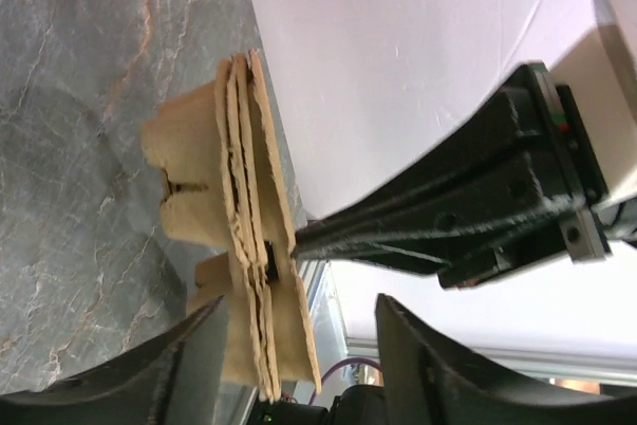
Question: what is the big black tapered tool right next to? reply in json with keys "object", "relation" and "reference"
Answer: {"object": "black tapered tool", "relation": "next to", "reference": "layered brown cardboard piece"}

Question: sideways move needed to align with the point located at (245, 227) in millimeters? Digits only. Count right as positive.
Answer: -26

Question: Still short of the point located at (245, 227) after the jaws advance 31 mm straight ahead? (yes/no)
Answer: yes

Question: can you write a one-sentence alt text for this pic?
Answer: a layered brown cardboard piece beside a black tapered gripper, with a grey veined surface on one side and a plain white one on the other.

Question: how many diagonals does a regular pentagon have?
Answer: five diagonals

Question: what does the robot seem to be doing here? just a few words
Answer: handling a layered piece of cardboard

